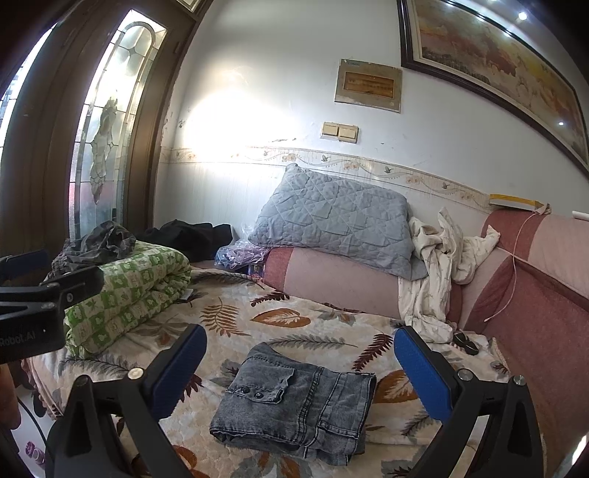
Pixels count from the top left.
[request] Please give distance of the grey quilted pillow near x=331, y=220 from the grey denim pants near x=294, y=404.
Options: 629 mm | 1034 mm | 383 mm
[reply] 629 mm
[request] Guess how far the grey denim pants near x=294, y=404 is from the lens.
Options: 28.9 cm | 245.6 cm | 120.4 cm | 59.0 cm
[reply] 28.9 cm
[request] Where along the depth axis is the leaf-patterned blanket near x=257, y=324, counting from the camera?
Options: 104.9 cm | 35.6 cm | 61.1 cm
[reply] 61.1 cm
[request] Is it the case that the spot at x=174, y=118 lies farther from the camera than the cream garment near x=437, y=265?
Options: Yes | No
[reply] Yes
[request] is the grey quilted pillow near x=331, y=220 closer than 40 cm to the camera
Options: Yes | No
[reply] No
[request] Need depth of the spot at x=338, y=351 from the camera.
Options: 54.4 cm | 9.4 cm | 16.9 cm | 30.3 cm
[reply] 54.4 cm
